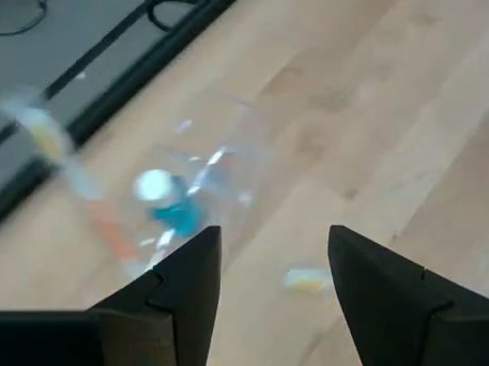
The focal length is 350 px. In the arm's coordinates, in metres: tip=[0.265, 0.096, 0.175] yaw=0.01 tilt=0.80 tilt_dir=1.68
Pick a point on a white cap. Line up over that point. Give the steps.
White cap: pixel (154, 187)
Going straight down, the gripper lands at: (278, 301)
Offset right in the picture ~ -0.077 m
Offset up in the picture ~ 0.062 m
Picture right, in the arm's axes = (cos(yaw), sin(yaw)) = (cos(0.01), sin(0.01)) = (1.000, 0.010)
Picture up, in the arm's axes = (-sin(yaw), cos(yaw)) = (-0.010, 1.000)
Move = offset right * picture right + offset up * picture up = -0.077 * (1.000, 0.010) + 0.062 * (-0.010, 1.000) = (-0.078, 0.061) m
Target = tip + move = (0.265, 0.096) + (-0.078, 0.061) = (0.187, 0.157) m
Length of the move = sqrt((-0.078)**2 + 0.061**2) = 0.099 m
Lined up already (within 0.02 m)? 0.099 >= 0.02, so no
